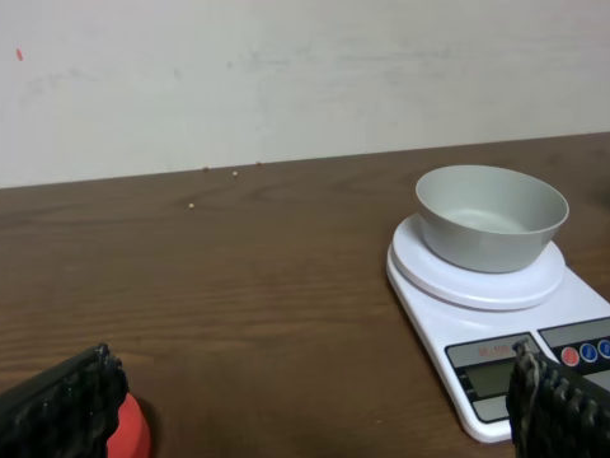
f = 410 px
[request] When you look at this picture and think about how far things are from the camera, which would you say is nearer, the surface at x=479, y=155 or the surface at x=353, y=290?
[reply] The surface at x=353, y=290
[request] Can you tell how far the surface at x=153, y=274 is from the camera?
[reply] 15.7 inches
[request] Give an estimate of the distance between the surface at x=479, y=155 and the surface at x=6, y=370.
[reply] 24.2 inches
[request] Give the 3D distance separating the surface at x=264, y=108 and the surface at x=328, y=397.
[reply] 16.4 inches
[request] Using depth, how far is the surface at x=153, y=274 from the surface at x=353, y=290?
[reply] 7.5 inches
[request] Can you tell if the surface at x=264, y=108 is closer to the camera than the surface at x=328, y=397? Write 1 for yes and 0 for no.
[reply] 0
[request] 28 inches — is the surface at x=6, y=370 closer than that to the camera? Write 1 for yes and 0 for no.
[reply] 1
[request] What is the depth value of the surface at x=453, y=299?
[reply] 12.1 inches
